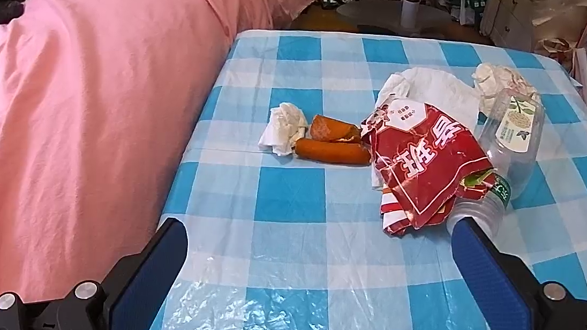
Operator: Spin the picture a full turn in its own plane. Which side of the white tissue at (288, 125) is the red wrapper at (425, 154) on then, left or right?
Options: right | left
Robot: right
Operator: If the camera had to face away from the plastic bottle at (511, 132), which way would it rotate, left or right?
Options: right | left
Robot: left
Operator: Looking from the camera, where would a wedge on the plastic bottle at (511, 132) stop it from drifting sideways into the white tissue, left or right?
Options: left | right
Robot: left
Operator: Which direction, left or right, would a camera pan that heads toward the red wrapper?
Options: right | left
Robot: right
